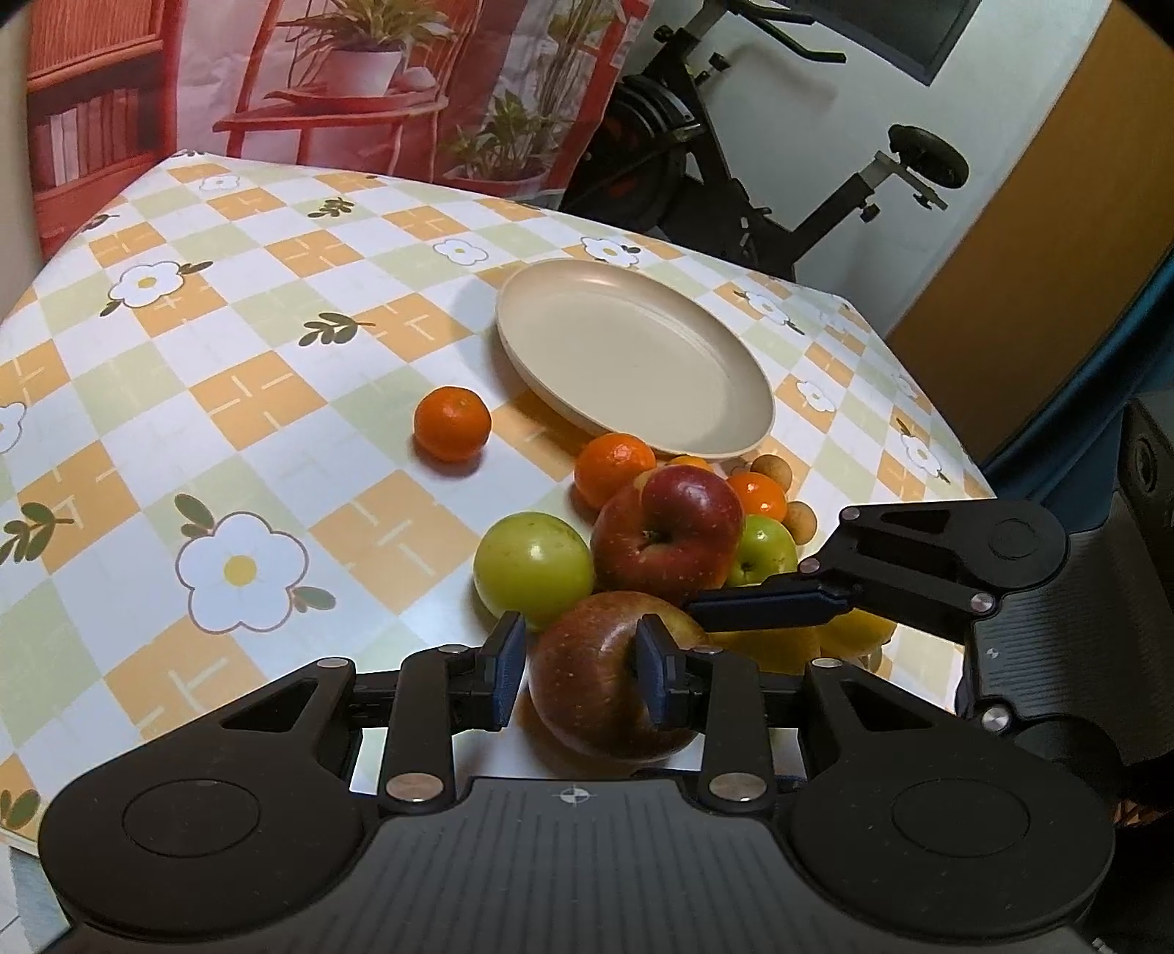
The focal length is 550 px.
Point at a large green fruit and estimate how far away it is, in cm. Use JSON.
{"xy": [533, 569], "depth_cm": 19.8}
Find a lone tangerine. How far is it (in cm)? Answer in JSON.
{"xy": [452, 424], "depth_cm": 24.6}
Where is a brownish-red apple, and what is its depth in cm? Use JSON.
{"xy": [588, 683], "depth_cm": 14.9}
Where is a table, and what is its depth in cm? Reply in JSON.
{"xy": [294, 441], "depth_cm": 23.6}
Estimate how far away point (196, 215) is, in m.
0.315
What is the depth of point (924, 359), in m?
0.846
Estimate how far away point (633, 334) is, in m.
0.383
